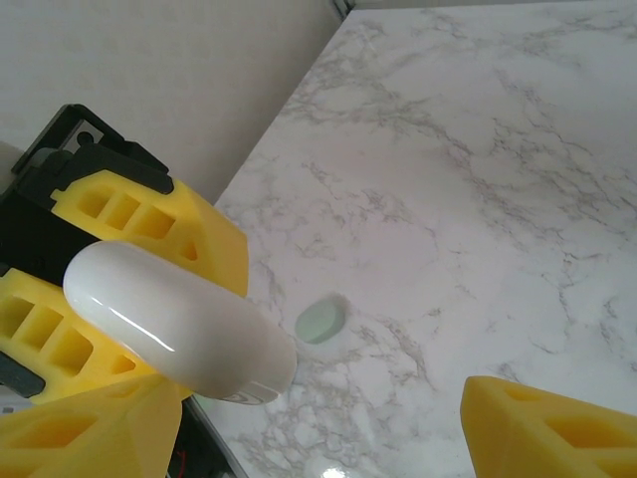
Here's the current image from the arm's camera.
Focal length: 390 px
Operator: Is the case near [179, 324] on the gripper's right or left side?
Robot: Should be left.
